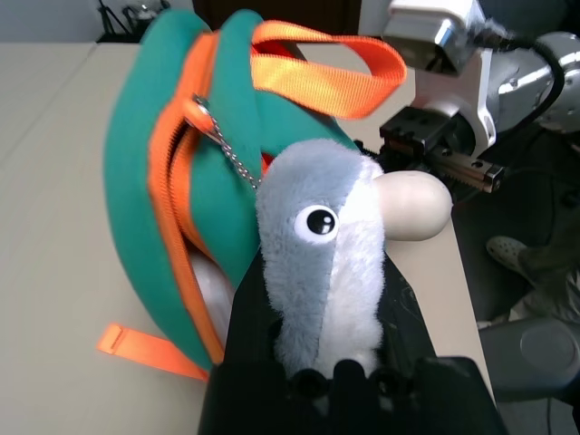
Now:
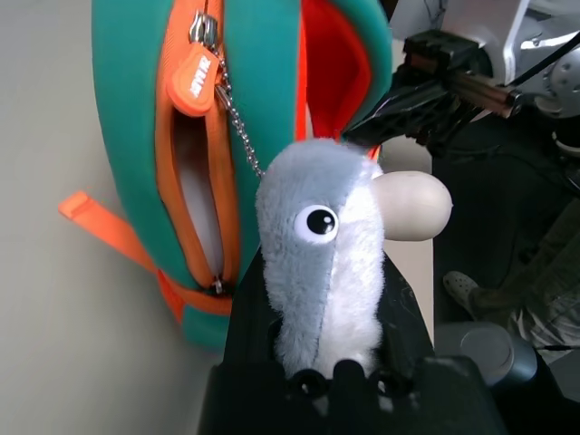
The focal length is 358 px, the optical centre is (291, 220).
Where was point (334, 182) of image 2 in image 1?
moved
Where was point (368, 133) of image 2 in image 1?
hidden
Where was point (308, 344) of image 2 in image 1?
moved
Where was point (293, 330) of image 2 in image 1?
moved
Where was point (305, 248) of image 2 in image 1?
moved
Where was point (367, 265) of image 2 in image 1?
on the gripper
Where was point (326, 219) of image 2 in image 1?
moved
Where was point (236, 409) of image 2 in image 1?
on the gripper
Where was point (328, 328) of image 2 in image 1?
moved
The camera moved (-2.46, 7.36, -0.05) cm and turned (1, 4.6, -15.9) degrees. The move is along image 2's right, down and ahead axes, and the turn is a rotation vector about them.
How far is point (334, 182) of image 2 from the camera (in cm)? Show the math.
Same point in image 1: it moved, so can't triangulate
Depth ~ 8.1 cm
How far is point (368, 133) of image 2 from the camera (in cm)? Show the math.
Same point in image 1: hidden, so can't triangulate
Depth ~ 21.3 cm
